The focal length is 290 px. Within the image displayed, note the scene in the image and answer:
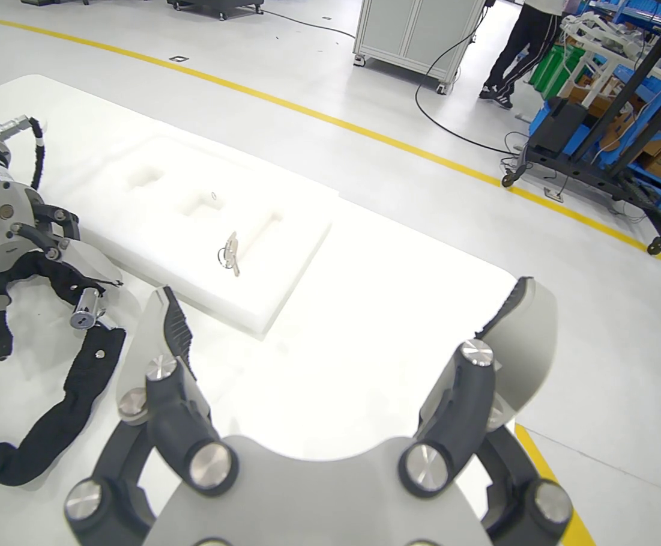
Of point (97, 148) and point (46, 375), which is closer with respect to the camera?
point (46, 375)

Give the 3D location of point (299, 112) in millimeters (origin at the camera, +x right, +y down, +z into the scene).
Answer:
(-229, -1088, 1921)

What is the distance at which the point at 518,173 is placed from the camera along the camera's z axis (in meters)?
1.671

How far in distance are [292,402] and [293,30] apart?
4.037m

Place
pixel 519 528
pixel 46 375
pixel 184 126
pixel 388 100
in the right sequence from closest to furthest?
pixel 519 528 < pixel 46 375 < pixel 184 126 < pixel 388 100

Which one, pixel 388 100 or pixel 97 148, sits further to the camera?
pixel 388 100

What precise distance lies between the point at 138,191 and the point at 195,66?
2482 millimetres

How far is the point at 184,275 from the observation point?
11.00 inches

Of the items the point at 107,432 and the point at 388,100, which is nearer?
the point at 107,432

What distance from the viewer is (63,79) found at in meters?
1.765

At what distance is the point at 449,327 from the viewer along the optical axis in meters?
0.332

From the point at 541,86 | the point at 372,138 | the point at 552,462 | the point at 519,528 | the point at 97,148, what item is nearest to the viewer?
the point at 519,528

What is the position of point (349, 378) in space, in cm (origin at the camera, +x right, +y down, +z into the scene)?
(1.6, 10.4, 28.3)

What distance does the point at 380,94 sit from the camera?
2.324 metres

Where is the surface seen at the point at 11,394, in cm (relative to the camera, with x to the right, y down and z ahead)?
(-27.7, 10.6, 22.7)

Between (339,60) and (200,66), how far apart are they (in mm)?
1294

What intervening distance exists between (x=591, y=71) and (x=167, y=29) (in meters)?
3.744

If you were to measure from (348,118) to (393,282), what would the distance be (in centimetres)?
194.4

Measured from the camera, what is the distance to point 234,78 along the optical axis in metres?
2.109

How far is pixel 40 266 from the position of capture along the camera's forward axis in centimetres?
26.6

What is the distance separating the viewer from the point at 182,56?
223.5cm

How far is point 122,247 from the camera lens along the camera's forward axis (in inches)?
11.42

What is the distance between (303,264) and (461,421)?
0.869ft
